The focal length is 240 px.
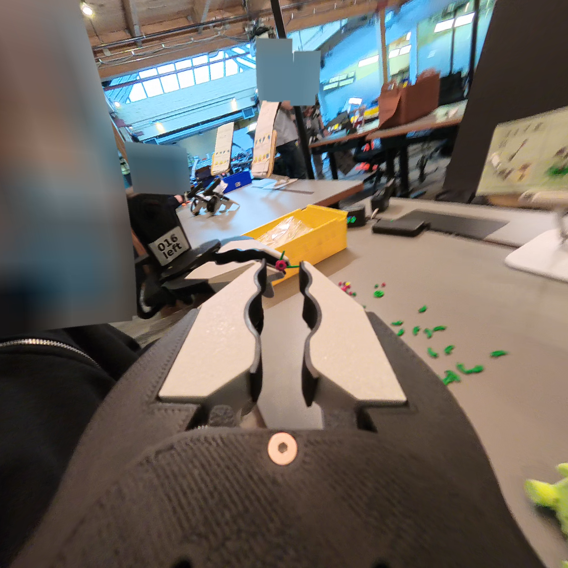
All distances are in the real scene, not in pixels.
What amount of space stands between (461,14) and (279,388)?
7144 millimetres

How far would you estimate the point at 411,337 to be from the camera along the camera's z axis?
38.1 cm

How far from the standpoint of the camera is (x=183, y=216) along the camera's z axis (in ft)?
5.257

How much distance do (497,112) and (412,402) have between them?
0.554 m

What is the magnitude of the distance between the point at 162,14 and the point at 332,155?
456.9 cm

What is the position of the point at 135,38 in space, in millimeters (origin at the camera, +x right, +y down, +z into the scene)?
(-2637, -4352, 4227)

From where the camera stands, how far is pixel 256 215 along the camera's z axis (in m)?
1.092

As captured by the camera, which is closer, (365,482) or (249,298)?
(365,482)

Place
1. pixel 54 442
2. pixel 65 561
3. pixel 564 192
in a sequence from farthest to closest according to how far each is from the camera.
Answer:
pixel 564 192 → pixel 54 442 → pixel 65 561

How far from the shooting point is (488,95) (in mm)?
400

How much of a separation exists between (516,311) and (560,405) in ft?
0.500

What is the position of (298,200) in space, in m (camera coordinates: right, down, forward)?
(0.066, -0.382, 1.089)

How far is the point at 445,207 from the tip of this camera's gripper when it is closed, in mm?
788

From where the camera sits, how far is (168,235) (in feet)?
0.823

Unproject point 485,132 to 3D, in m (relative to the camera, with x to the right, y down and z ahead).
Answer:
(0.345, -0.259, 0.408)

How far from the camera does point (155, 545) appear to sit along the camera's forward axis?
0.038m

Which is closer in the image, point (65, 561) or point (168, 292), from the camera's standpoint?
point (65, 561)

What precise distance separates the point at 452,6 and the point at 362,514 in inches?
293.21

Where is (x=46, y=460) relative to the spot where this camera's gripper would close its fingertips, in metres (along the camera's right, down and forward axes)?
(-0.186, 0.153, 0.034)

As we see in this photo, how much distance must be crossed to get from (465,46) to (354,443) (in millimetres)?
6986

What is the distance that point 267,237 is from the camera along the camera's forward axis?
28.36 inches

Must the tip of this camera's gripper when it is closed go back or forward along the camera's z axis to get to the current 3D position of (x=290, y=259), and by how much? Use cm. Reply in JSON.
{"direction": "forward", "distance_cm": 45.8}

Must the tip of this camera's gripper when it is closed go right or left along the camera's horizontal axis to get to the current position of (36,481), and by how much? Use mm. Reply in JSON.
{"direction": "left", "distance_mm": 183}

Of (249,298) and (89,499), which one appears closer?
(89,499)

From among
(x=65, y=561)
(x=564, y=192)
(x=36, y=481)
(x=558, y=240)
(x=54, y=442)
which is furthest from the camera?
(x=558, y=240)

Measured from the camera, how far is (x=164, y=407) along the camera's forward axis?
0.061 m

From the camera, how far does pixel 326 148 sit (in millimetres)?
2912
